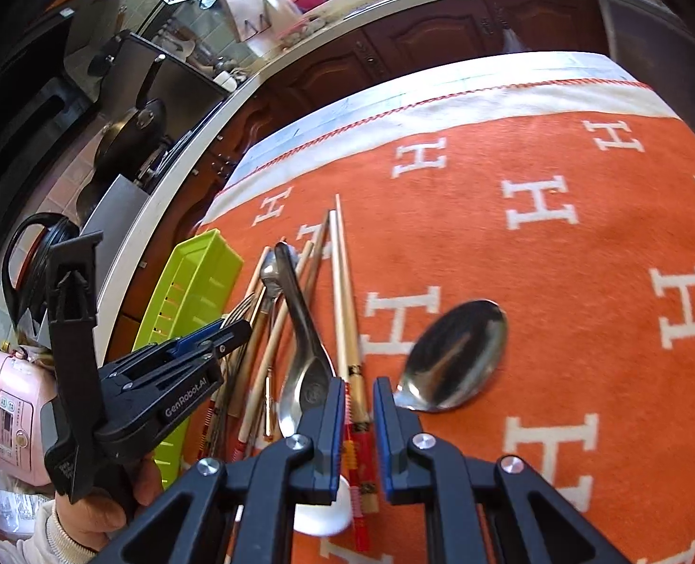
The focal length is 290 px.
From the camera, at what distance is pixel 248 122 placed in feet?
2.28

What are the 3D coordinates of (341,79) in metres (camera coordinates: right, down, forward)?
(-0.024, -0.636, 0.744)

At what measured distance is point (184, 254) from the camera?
32.8 centimetres

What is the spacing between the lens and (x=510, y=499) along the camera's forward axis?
0.153 feet

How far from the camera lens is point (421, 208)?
0.19 m

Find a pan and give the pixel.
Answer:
(134,126)

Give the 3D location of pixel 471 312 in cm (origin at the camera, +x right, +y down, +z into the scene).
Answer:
(5.4, 1.2, 11.8)

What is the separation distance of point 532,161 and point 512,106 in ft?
0.29

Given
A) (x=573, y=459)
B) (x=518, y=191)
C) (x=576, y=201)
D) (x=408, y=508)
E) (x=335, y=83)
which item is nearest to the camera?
(x=573, y=459)

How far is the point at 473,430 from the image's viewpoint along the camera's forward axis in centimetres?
11.1

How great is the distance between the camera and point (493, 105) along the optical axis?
0.21m

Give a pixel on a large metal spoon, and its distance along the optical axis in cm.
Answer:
[456,358], 11.5 cm

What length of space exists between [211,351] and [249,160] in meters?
0.44

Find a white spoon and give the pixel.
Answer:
[321, 516]

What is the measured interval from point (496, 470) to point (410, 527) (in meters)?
0.08

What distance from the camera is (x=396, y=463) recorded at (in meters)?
0.07

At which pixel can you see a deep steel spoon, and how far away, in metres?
[305, 344], 0.178 metres

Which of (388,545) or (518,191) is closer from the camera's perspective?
(388,545)

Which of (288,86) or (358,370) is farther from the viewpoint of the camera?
(288,86)

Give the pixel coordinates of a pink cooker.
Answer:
(11,410)

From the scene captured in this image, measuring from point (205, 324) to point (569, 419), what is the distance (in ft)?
0.93

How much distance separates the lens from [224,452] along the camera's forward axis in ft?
0.59
